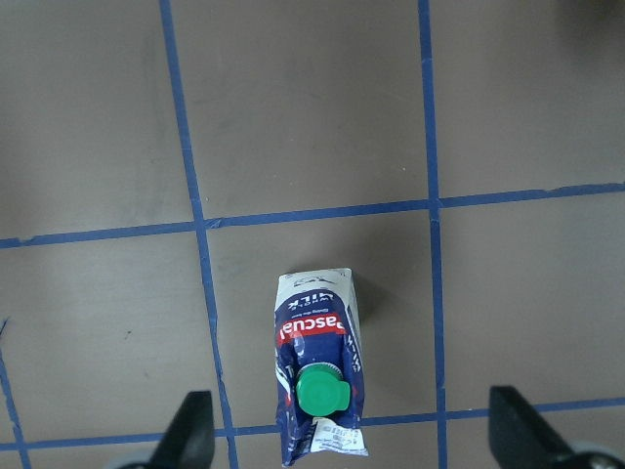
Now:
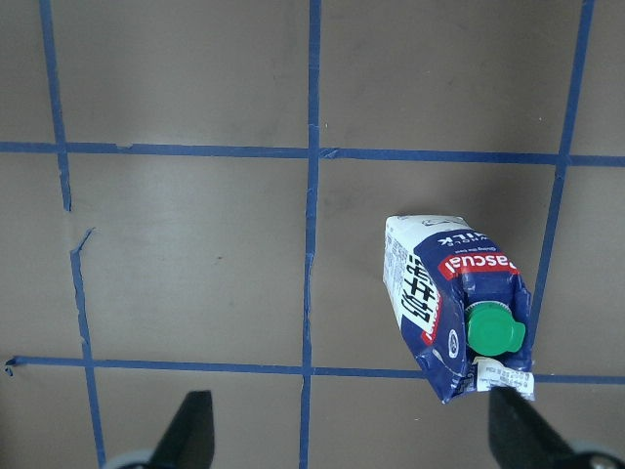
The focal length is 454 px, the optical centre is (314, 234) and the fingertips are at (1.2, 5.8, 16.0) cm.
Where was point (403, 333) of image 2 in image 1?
[277, 394]
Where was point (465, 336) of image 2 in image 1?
[295, 400]
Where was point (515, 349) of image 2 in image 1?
[343, 407]
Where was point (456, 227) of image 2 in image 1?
[314, 286]
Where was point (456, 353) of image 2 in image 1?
[293, 416]
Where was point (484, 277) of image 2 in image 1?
[313, 339]
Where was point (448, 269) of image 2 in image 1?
[280, 335]
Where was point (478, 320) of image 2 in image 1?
[304, 384]
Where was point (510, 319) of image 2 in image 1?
[333, 378]
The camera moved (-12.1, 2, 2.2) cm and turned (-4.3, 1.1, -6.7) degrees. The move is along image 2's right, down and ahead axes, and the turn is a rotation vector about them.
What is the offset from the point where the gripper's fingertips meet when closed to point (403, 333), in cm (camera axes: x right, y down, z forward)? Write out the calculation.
Match in image 1: (277, 394)
Lens distortion: small
Corrected for the turn = (277, 394) rotated by (4.3, -1.1, 6.7) degrees = (253, 351)
Shift in x = 253 − 403 = -150 px
Pixels from centre = 253 − 314 = -61 px
Depth = (focal length × move right − pixels from centre × move ahead) ÷ shift = (454 × (-12.1) − (-61) × 2.2) ÷ (-150) = (-5493.4 − (-134.2)) ÷ (-150) = -5359.2 ÷ (-150) = 35.7 cm
Right of the camera = (x − centre x) × depth ÷ focal length = (403 − 314) × 35.7 ÷ 454 = 7.0 cm
Down from the camera = (y − centre y) × depth ÷ focal length = (333 − 234) × 35.7 ÷ 454 = 7.8 cm
From the fingertips = (right, down, depth) − fingertips = (7.0, 7.8, 35.7) − (1.2, 5.8, 16.0) = (5.8, 2.0, 19.7) cm
Between the fingers? no
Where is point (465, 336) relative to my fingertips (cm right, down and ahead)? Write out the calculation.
Match in image 1: (295, 400)
Lens distortion: small
Corrected for the turn = (295, 400) rotated by (4.3, -1.1, 6.7) degrees = (270, 359)
Shift in x = 270 − 465 = -195 px
Pixels from centre = 270 − 314 = -44 px
Depth = (focal length × move right − pixels from centre × move ahead) ÷ shift = (454 × (-12.1) − (-44) × 2.2) ÷ (-195) = (-5493.4 − (-96.8)) ÷ (-195) = -5396.6 ÷ (-195) = 27.7 cm
Right of the camera = (x − centre x) × depth ÷ focal length = (465 − 314) × 27.7 ÷ 454 = 9.2 cm
Down from the camera = (y − centre y) × depth ÷ focal length = (336 − 234) × 27.7 ÷ 454 = 6.2 cm
From the fingertips = (right, down, depth) − fingertips = (9.2, 6.2, 27.7) − (1.2, 5.8, 16.0) = (8.0, 0.4, 11.7) cm
Between the fingers? no
